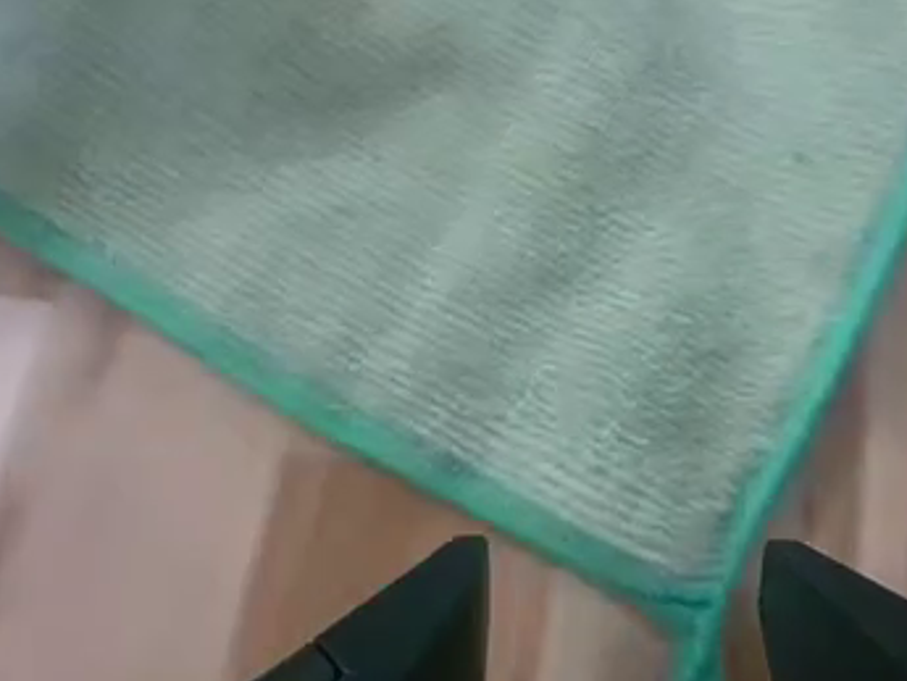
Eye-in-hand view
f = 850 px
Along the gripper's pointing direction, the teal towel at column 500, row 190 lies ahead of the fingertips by 4.9 cm.
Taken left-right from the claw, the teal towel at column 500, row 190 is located 2.1 cm left.
